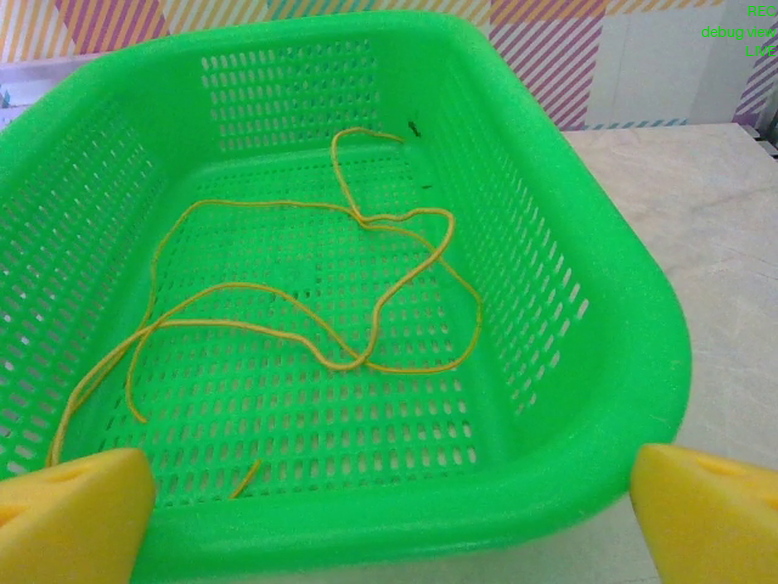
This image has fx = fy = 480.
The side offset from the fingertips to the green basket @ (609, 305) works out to 6 centimeters right.
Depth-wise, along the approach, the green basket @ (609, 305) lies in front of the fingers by 5 centimeters.
